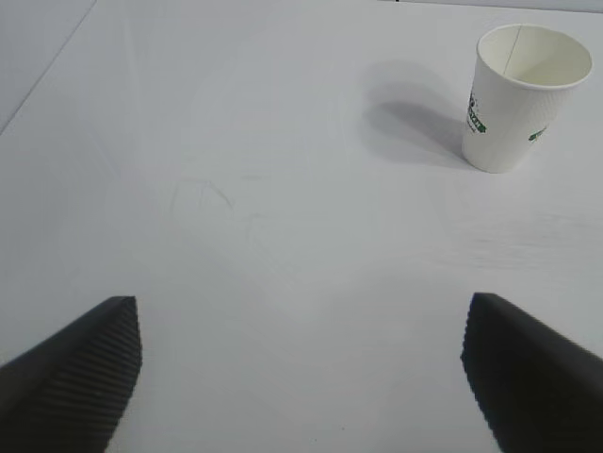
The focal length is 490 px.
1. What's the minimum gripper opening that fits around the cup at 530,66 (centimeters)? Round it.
About 8cm, judging by the image.
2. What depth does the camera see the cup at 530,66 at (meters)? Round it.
0.45m or so.
